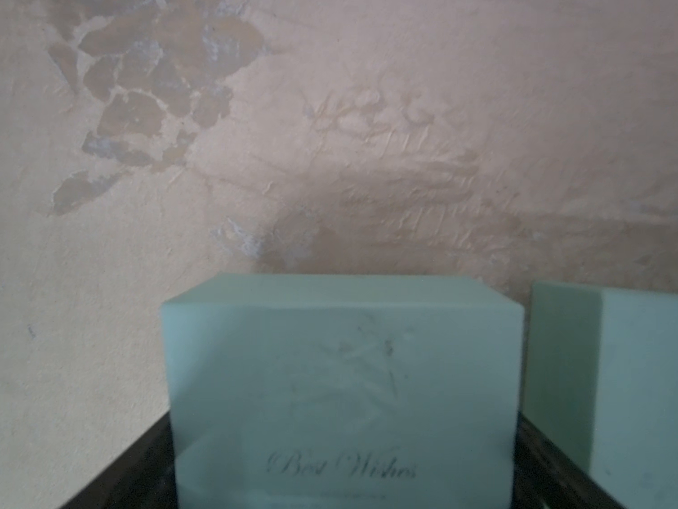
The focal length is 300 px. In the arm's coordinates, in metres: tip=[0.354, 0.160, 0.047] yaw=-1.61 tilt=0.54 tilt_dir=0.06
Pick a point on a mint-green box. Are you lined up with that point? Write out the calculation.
Mint-green box: at (650, 375)
Spot straight below the gripper: (344, 386)
Error right in the picture ≈ 0.092 m
Error up in the picture ≈ 0.016 m
Picture right, in the arm's axes = (cos(yaw), sin(yaw)) = (cos(-1.61), sin(-1.61)) = (-0.039, -0.999)
Picture up, in the arm's axes = (-sin(yaw), cos(yaw)) = (0.999, -0.039)
Move = error right · picture right + error up · picture up = 0.092 · (-0.039, -0.999) + 0.016 · (0.999, -0.039) = (0.012, -0.093) m
Goal = tip + move = (0.354, 0.160) + (0.012, -0.093) = (0.366, 0.067) m
Length of the move = √(0.012² + (-0.093)²) = 0.094 m
Lined up (within 0.02 m)? 0.094 ≥ 0.02, so no
